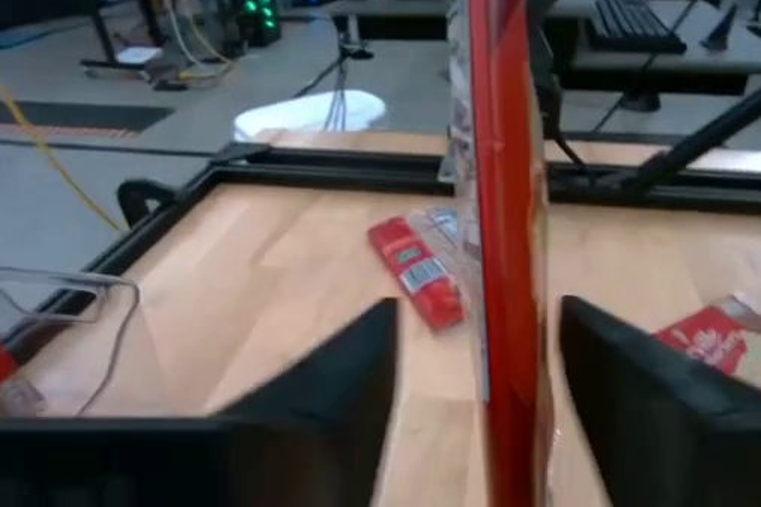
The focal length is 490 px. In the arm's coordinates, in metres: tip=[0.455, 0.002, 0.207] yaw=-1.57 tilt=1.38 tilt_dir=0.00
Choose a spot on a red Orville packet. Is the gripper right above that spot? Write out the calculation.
Red Orville packet: at (728, 334)
Going straight down, the gripper lands at: (481, 325)
Offset right in the picture ≈ 0.207 m
Offset up in the picture ≈ 0.194 m
Picture right, in the arm's axes = (cos(yaw), sin(yaw)) = (cos(-1.57), sin(-1.57)) = (0.001, -1.000)
Picture up, in the arm's axes = (-sin(yaw), cos(yaw)) = (1.000, 0.001)
Move = offset right · picture right + offset up · picture up = 0.207 · (0.001, -1.000) + 0.194 · (1.000, 0.001) = (0.194, -0.207) m
Goal = tip + move = (0.455, 0.002) + (0.194, -0.207) = (0.649, -0.205) m
Distance to move = √(0.194² + (-0.207)²) = 0.284 m
Lined up (within 0.02 m)? 0.284 ≥ 0.02, so no
